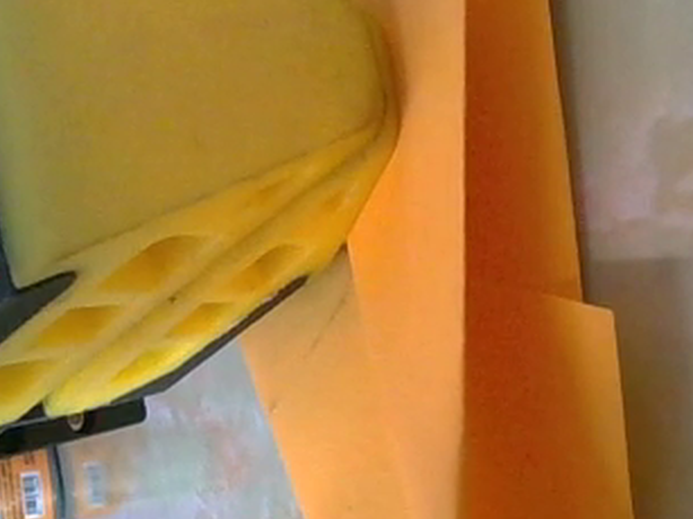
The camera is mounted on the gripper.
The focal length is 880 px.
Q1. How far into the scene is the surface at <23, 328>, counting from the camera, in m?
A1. It's about 0.087 m away.

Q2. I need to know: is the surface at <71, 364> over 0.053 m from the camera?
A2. Yes.

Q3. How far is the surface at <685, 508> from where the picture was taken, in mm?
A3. Approximately 73 mm.

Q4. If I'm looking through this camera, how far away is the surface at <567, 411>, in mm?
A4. The surface at <567, 411> sits about 83 mm away.

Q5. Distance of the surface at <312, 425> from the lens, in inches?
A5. 5.5 in or so.

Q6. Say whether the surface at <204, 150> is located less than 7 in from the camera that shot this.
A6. Yes.

